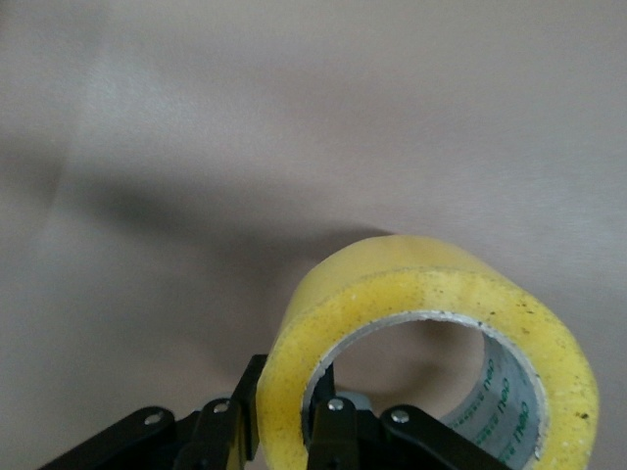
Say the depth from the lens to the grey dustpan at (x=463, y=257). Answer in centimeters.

not in view

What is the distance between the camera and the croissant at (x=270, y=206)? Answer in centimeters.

not in frame

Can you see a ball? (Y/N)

N

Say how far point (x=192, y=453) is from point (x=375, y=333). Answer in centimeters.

10.8 centimetres

